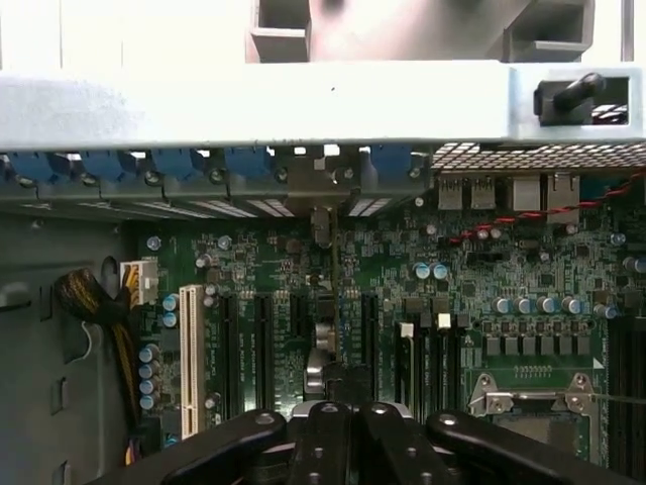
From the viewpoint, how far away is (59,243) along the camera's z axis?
175 mm

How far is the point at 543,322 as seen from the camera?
0.23 m

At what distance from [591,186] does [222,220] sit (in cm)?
20.9

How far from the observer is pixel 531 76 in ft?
0.27

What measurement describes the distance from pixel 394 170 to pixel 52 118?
84mm

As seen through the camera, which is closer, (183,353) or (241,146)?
(241,146)

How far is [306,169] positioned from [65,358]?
14.5cm

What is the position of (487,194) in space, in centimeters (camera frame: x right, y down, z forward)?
(8.9, -2.9, 21.3)

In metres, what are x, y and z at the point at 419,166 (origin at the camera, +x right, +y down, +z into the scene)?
(0.030, -0.025, 0.122)

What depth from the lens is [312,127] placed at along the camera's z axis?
8.1cm

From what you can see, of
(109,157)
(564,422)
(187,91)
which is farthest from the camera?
(564,422)

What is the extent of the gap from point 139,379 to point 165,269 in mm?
65

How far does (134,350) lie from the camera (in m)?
0.22

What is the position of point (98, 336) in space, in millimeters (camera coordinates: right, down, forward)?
(-109, 43, 191)

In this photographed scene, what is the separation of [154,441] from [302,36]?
236 millimetres

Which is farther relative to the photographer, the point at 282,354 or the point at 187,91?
the point at 282,354

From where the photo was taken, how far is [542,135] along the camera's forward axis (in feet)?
0.27

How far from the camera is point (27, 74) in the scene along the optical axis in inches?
3.17

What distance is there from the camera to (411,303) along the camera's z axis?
22.6cm

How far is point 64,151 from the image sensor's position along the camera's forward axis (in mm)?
84

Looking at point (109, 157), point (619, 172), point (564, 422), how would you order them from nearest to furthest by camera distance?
point (109, 157), point (619, 172), point (564, 422)

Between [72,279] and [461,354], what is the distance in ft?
0.67
